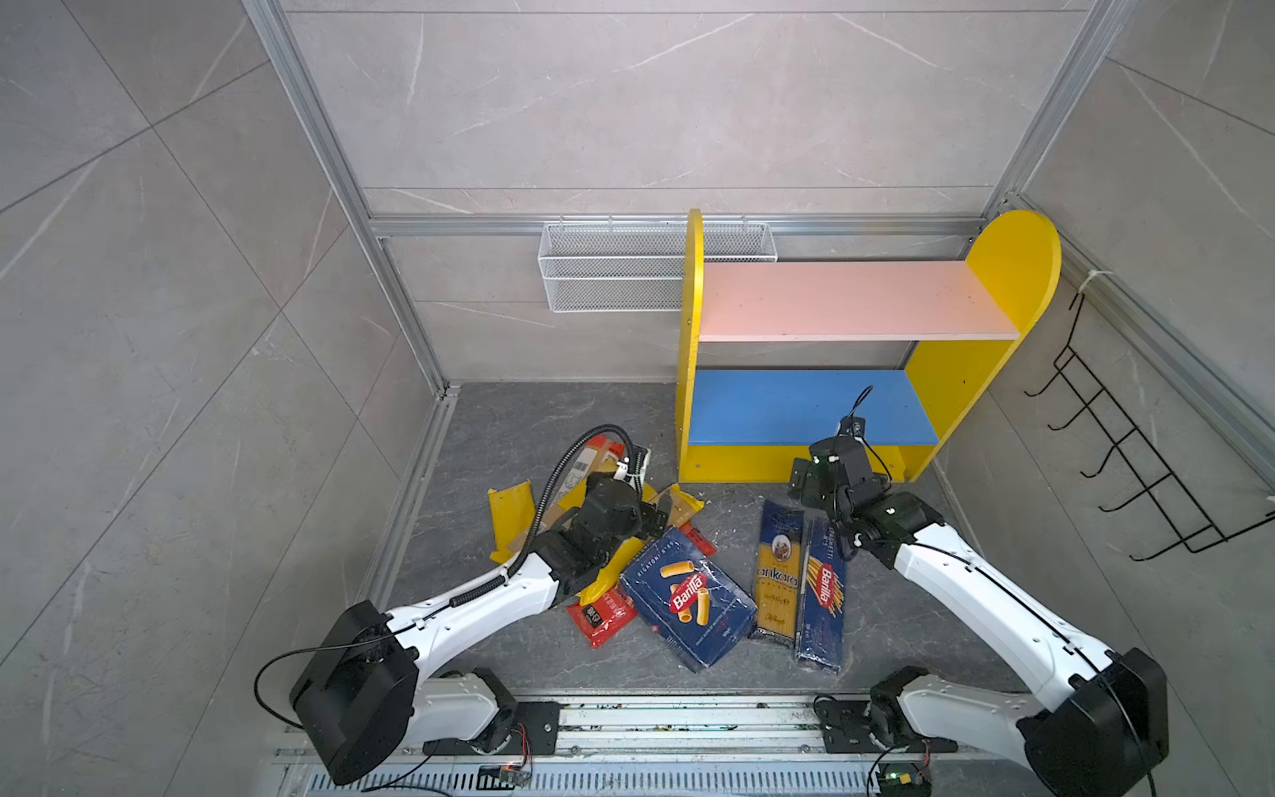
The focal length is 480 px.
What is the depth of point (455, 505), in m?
1.012
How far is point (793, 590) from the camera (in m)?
0.869
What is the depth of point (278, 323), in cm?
73.1
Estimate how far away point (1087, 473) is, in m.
0.725
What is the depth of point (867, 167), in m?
0.875
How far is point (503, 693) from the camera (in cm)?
66.5
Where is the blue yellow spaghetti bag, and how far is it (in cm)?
(778, 552), 90.9 cm
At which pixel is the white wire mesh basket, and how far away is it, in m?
(617, 273), 0.898 m
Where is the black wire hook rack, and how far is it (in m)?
(1126, 440), 0.690 m
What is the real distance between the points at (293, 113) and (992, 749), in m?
1.278
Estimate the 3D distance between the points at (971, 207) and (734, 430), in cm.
62.5
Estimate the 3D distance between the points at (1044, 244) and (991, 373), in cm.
20.4
